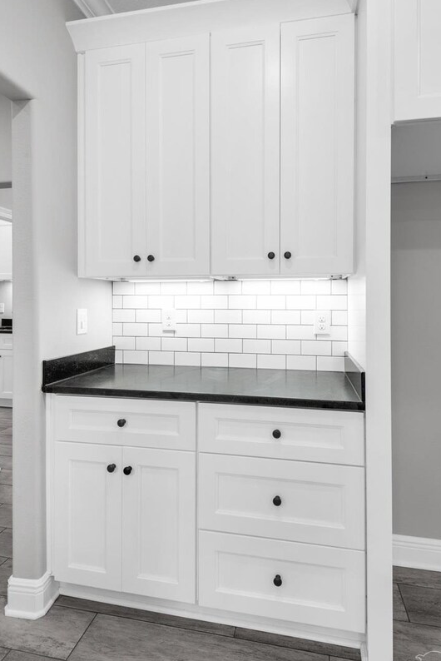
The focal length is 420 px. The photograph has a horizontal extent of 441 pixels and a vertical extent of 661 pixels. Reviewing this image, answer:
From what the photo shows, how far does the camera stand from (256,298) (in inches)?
90.1

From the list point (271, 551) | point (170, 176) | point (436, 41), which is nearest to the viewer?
point (436, 41)

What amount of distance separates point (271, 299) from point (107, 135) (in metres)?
1.18

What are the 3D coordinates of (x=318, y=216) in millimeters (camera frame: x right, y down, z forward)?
(433, -508, 1799)

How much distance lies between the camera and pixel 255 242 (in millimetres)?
1893

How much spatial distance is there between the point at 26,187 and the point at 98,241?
0.40 meters

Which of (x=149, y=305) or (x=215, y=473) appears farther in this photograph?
(x=149, y=305)

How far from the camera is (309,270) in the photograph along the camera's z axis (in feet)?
5.99

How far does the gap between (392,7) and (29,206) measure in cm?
160

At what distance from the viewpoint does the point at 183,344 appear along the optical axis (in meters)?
2.41

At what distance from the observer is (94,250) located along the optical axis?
2.11 meters

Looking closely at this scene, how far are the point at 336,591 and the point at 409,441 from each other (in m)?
0.85

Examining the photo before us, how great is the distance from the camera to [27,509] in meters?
1.93

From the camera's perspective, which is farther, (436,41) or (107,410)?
(107,410)

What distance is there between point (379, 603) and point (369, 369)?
2.67 feet

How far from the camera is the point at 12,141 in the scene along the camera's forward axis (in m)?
1.82

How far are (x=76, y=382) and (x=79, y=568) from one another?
0.80 meters

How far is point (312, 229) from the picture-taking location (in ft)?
5.95

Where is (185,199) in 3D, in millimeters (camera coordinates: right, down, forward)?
(-167, -627, 1962)

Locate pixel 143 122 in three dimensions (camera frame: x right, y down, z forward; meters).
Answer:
(-0.37, -1.01, 1.98)

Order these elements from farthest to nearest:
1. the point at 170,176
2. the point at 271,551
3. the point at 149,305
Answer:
1. the point at 149,305
2. the point at 170,176
3. the point at 271,551

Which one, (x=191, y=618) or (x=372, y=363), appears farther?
(x=191, y=618)

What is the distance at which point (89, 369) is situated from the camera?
226 cm
